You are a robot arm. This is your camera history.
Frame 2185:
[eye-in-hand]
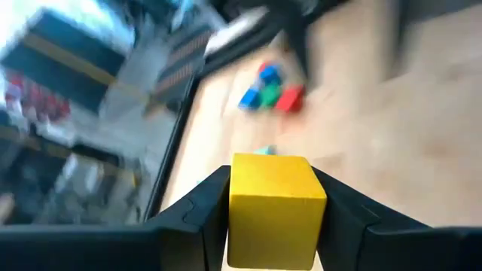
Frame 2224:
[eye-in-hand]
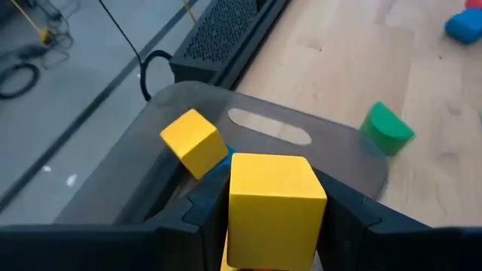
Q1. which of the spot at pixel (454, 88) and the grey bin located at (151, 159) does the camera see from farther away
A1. the spot at pixel (454, 88)

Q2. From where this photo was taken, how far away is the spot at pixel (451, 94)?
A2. approximately 0.23 meters

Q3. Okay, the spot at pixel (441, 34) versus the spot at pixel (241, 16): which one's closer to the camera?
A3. the spot at pixel (441, 34)

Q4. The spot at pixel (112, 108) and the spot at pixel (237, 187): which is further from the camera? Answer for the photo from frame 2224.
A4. the spot at pixel (112, 108)

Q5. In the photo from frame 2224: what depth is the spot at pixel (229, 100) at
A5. approximately 0.16 meters

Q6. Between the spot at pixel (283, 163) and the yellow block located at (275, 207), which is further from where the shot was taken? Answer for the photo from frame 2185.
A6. the spot at pixel (283, 163)

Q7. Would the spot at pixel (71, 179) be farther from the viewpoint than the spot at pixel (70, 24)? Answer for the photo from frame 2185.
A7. no

